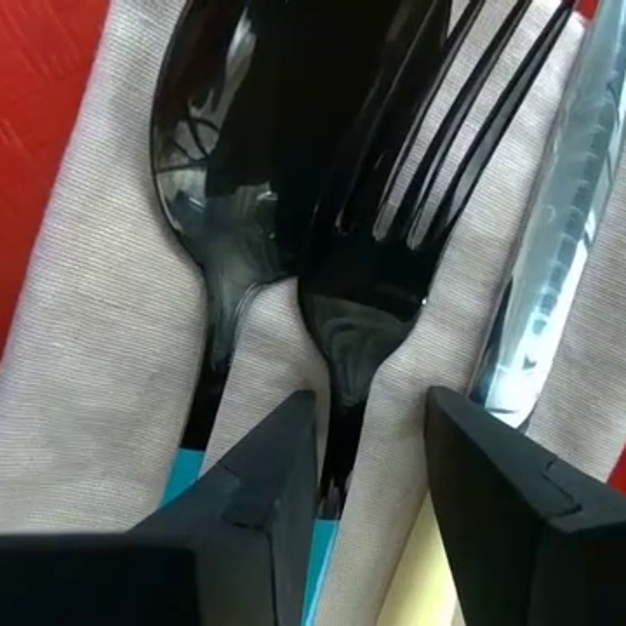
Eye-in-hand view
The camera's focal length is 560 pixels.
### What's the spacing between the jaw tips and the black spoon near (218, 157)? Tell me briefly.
From the end effector fingertips to the black spoon near (218, 157) it is 0.054 m.

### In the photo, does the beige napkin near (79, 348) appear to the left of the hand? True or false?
True

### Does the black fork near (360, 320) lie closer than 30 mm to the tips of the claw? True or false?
True

